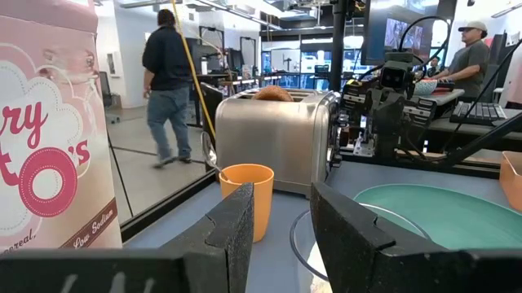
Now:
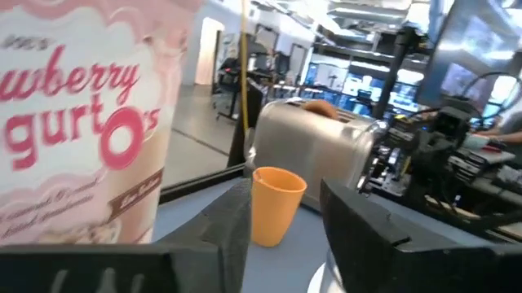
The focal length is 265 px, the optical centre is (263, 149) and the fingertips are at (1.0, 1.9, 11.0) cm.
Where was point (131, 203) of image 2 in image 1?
[87, 243]
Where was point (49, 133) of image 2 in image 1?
out of view
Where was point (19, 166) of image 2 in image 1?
out of view
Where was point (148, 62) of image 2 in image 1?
[53, 95]
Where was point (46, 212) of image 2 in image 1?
out of view
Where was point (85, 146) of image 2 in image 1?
[1, 202]
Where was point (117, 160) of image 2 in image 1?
[51, 206]
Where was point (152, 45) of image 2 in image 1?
[52, 76]
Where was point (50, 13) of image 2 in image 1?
out of view
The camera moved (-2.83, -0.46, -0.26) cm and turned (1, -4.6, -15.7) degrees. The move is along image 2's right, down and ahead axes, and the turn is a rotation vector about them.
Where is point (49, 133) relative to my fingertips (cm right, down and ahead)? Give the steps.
Same point in image 1: out of view, so can't triangulate
Estimated depth ≈ 13.2 cm
Right of the camera = (x - centre x) × depth / focal length = (49 - 263) × 13.2 / 265 = -10.7 cm
Down from the camera = (y - centre y) × depth / focal length = (133 - 149) × 13.2 / 265 = -0.8 cm
Offset = (right, down, depth) - fingertips = (-10.7, -0.8, 13.2) - (1.0, 1.9, 11.0) = (-11.7, -2.7, 2.2) cm
Between the fingers? no
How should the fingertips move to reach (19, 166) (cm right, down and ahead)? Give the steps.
Same point in image 1: out of view, so can't triangulate
Estimated depth ≈ 12.3 cm
Right of the camera ≈ -11.5 cm
Down from the camera ≈ 0.8 cm
Offset = (right, down, depth) - fingertips = (-11.5, 0.8, 12.3) - (1.0, 1.9, 11.0) = (-12.5, -1.1, 1.3) cm
Between the fingers? no
